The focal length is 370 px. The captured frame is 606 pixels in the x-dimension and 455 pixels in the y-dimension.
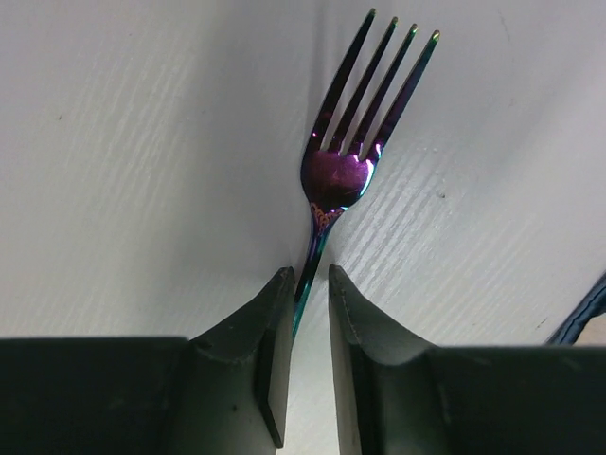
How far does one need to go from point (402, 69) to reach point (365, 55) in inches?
0.52

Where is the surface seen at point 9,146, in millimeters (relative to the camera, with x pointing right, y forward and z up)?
(-98, 120, 27)

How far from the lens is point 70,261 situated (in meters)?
0.138

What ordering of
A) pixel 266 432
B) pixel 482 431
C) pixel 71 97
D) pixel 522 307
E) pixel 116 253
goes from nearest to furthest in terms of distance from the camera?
pixel 482 431, pixel 266 432, pixel 71 97, pixel 116 253, pixel 522 307

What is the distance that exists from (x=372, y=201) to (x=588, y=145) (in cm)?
8.0

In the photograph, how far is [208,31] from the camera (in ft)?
0.363

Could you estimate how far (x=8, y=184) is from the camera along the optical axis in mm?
125

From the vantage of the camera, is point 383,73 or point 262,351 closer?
point 262,351

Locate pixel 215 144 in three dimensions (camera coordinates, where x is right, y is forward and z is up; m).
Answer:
(-0.031, 0.124, 0.028)

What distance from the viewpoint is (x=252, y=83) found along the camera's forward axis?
0.117m

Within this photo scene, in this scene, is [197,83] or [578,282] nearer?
[197,83]

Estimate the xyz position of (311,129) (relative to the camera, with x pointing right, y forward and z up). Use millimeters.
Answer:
(1, 124, 33)

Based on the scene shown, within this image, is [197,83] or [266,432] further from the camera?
[197,83]

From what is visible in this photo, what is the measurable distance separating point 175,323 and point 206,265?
0.031 m

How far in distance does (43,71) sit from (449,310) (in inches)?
6.73

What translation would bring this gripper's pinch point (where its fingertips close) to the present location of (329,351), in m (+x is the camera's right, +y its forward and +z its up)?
(0.009, 0.014, -0.035)

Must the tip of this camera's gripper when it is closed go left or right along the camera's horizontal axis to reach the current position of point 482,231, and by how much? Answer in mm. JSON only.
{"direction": "right", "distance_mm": 67}

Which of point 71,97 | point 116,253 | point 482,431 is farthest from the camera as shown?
point 116,253

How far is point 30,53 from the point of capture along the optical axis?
110 millimetres

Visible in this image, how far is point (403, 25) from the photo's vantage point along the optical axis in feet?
0.371

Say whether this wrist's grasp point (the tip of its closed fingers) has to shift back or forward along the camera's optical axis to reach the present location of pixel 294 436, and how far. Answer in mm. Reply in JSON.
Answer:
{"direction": "forward", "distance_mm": 34}

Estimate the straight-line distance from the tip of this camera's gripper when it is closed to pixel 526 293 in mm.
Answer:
94

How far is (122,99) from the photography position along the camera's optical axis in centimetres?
11.7

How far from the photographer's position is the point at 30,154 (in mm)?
121

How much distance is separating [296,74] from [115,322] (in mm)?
120

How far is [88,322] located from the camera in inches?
5.87

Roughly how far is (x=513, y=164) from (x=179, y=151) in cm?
11.9
